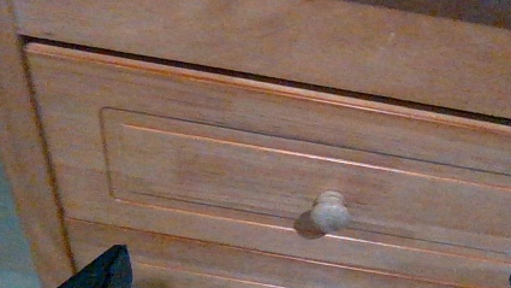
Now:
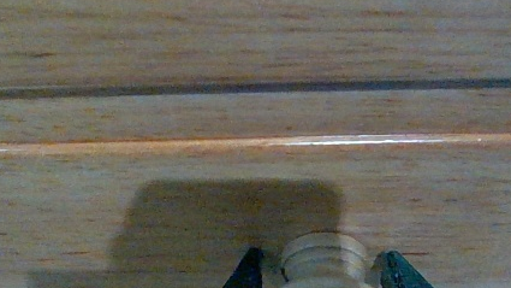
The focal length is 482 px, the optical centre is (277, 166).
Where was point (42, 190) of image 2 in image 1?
[252, 160]
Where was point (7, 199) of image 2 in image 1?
[240, 161]
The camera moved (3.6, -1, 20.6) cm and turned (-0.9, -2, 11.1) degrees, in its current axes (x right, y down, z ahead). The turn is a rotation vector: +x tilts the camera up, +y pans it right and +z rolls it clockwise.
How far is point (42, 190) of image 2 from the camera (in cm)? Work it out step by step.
Match in image 1: (252, 160)
Lens distortion: small
With the camera's turn undone = (252, 160) rotated by (0.9, 2, -11.1) degrees = (267, 156)
Disparity in x = 267 - 42 = 225 px
Pixels from centre = 267 - 277 = -10 px
Depth = (focal length · move right - pixels from centre · move ahead) / disparity = (482 · 3.6 - (-10) · 20.6) / 225 = (1735.2 - (-206)) / 225 = 1941.2 / 225 = 8.6 cm
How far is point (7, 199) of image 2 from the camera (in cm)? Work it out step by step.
Match in image 1: (240, 161)
Lens distortion: small
With the camera's turn undone = (240, 161) rotated by (0.9, 2, -11.1) degrees = (256, 159)
Disparity in x = 256 - 7 = 249 px
Pixels from centre = 256 - 277 = -21 px
Depth = (focal length · move right - pixels from centre · move ahead) / disparity = (482 · 3.6 - (-21) · 20.6) / 249 = (1735.2 - (-432.6)) / 249 = 2167.8 / 249 = 8.7 cm
